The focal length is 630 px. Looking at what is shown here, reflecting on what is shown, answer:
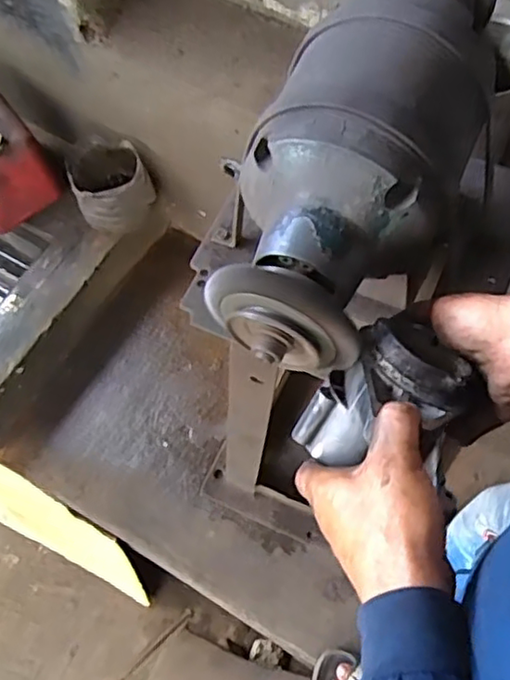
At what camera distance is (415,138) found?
440 millimetres

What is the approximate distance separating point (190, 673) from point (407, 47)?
147.9 cm

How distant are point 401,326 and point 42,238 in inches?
46.97

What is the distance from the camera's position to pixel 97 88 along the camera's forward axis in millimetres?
1284

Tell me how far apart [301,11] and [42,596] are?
5.921 feet

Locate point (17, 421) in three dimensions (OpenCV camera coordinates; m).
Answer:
(-0.500, 0.172, 1.340)

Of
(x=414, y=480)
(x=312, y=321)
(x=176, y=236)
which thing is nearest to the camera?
(x=414, y=480)

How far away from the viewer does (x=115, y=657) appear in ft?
6.384

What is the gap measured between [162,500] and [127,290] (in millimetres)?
484

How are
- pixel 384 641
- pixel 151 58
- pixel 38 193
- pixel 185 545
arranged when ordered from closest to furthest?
pixel 384 641, pixel 151 58, pixel 185 545, pixel 38 193

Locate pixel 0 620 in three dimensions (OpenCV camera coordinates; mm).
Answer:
(-791, 871, 1959)

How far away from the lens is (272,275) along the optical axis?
42.9cm

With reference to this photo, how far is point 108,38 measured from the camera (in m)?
1.163

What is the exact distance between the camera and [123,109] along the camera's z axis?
1.302m

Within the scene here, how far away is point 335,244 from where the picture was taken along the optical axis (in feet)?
1.462

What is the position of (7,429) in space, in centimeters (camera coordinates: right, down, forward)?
(-51.8, 18.9, 133.5)

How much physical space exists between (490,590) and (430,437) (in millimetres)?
129

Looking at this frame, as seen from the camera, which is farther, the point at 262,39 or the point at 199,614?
the point at 199,614

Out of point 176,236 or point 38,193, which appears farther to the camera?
point 176,236

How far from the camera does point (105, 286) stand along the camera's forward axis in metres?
1.445

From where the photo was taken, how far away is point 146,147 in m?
1.372

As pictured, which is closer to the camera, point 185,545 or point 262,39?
point 262,39

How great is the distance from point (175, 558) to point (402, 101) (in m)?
1.062
